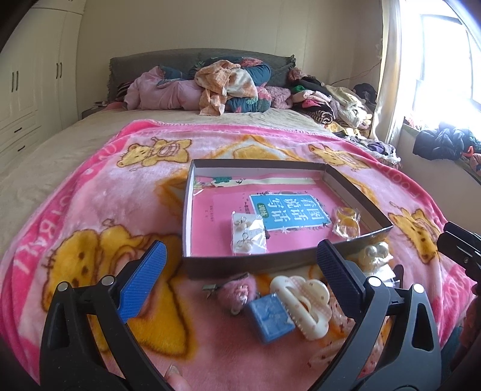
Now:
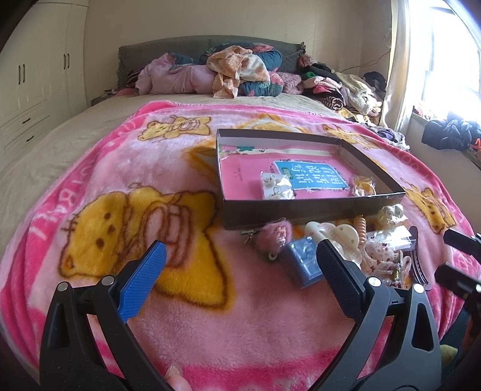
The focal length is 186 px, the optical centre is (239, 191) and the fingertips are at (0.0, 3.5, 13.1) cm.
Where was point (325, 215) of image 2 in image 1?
[297, 263]
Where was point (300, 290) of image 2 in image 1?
[262, 345]
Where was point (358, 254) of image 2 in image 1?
[327, 310]
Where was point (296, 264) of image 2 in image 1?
[256, 324]
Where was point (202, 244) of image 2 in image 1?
[165, 295]
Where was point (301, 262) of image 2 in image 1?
[262, 323]
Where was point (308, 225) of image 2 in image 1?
[274, 280]
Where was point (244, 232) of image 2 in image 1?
[206, 287]
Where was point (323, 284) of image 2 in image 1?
[288, 339]
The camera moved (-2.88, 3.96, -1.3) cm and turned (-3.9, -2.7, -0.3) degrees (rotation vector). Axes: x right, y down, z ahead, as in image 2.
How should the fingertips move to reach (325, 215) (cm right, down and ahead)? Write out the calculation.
In image 1: (297, 263)
Lens distortion: too large to triangulate
Depth ≈ 20.4 cm
Right of the camera ≈ 10.2 cm
Down from the camera ≈ 2.9 cm
Offset = (right, down, depth) - fingertips = (10.2, 2.9, 20.4) - (0.0, 3.5, 13.1) = (10.2, -0.6, 7.3) cm
Would closing now pinch that exact spot? no
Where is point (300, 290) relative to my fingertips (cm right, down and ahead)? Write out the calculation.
In image 1: (262, 345)
Lens distortion: too large to triangulate
Depth ≈ 14.4 cm
Right of the camera ≈ 5.5 cm
Down from the camera ≈ 9.0 cm
Offset = (right, down, depth) - fingertips = (5.5, 9.0, 14.4) - (0.0, 3.5, 13.1) = (5.5, 5.5, 1.3) cm
Would closing now pinch that exact spot? no
